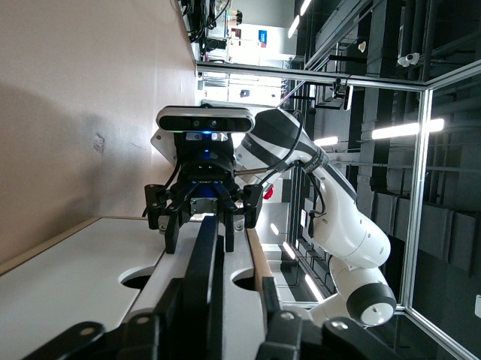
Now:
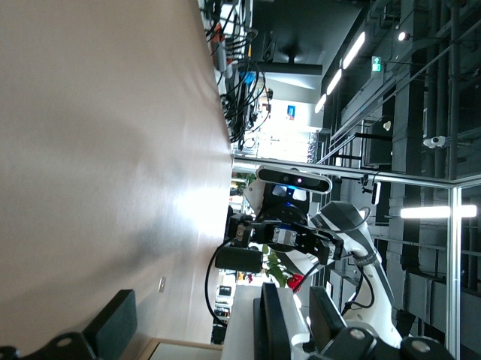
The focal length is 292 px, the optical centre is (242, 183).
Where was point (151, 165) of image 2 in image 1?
out of view
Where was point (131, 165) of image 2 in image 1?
out of view
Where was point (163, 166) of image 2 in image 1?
out of view
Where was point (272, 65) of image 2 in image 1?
out of view
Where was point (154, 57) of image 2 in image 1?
out of view
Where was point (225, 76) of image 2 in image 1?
out of view
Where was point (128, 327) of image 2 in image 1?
on the gripper
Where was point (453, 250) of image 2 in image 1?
[420, 154]
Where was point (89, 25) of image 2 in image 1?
out of view
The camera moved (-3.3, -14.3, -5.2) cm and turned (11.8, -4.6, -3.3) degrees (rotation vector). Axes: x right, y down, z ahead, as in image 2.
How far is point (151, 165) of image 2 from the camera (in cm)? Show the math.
Same point in image 1: out of view, so can't triangulate
Depth ~ 34.5 cm
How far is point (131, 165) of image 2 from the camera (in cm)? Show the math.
Same point in image 1: out of view, so can't triangulate
Depth ~ 28.7 cm
